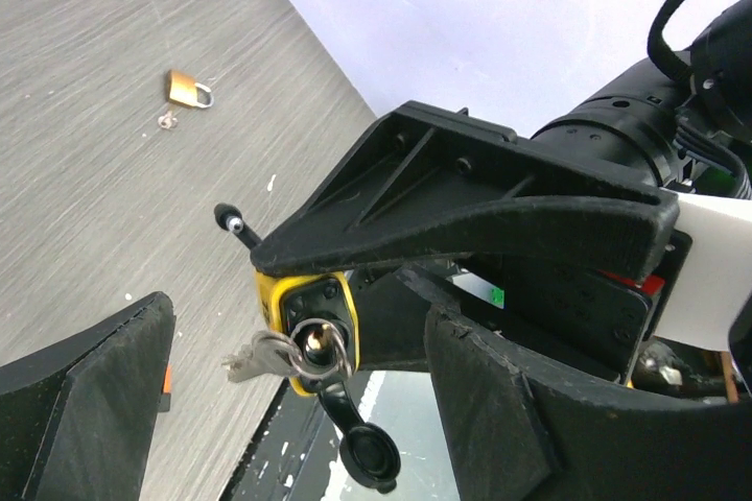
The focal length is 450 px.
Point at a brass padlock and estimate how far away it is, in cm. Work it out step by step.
Location: (182, 88)
Edges: (166, 83), (212, 99)
Apparent span = √((212 - 166)² + (99 - 83)²) = 49 px
Actual span ≈ 5.9 cm
Depth = focal length × actual span / apparent span = 450 × 5.9 / 49 = 54.2 cm
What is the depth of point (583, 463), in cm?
6.4
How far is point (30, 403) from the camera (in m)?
0.075
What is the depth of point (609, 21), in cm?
58.8
